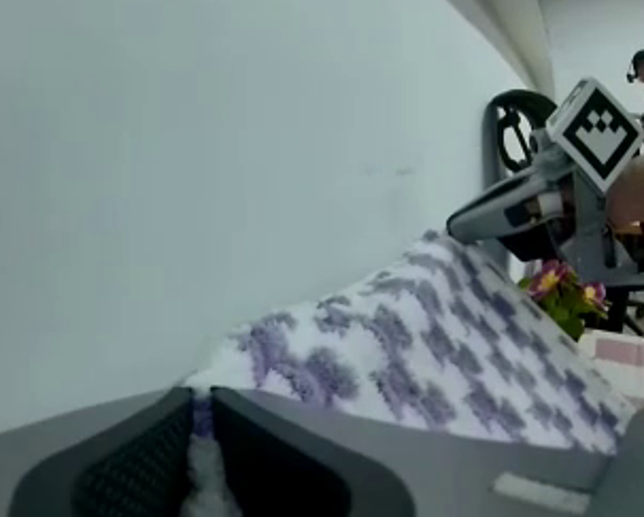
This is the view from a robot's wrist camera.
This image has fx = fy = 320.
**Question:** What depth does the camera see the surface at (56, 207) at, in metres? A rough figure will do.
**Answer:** Approx. 0.10 m.

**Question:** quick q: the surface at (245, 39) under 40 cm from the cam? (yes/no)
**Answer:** Yes.

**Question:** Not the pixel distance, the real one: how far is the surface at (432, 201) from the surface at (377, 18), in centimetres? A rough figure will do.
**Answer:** Approx. 22 cm.

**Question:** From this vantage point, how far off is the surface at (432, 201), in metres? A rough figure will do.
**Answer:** Approx. 0.42 m.

